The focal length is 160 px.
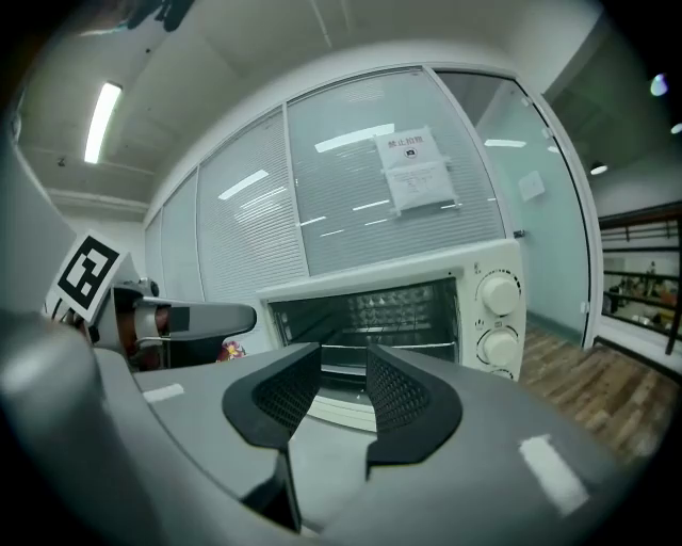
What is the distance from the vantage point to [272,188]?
0.897 meters

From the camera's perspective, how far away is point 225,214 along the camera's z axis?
1017 mm

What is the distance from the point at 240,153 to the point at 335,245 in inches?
43.61

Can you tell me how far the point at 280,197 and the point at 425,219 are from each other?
31.77 inches

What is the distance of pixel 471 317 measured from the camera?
140mm

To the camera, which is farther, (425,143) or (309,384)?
(425,143)

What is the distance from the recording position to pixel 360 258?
78.7cm

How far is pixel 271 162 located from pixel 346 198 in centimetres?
60.6

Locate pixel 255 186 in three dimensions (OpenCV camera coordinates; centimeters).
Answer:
(-58.5, -55.2, 93.4)

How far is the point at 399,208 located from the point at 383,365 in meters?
0.758

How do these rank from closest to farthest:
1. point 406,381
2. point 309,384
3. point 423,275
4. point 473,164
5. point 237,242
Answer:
point 406,381 < point 309,384 < point 423,275 < point 473,164 < point 237,242

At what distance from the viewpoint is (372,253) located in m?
0.771

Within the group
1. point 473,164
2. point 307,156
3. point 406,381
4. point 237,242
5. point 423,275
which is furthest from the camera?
point 237,242

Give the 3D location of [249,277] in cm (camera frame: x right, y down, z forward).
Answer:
(-60.5, 6.1, 96.8)

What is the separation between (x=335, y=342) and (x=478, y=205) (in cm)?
88.0

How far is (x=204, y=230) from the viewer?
1.098 meters

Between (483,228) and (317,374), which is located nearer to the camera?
(317,374)

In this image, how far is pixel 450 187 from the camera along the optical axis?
0.644 metres

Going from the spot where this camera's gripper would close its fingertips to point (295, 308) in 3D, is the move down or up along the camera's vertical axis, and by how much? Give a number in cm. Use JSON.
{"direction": "down", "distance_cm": 3.7}

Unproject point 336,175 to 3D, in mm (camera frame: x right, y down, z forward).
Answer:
(-34, -500, 794)

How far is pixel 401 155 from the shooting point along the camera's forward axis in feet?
2.263

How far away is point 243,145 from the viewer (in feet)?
3.173

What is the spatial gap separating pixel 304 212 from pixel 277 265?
338mm

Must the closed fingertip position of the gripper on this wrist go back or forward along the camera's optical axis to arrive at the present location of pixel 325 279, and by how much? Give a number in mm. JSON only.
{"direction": "forward", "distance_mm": 108}

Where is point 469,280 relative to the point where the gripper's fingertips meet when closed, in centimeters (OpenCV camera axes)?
(13.6, -4.0, 3.3)

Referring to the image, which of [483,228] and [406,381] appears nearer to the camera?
[406,381]

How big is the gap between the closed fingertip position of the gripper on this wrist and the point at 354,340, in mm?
365
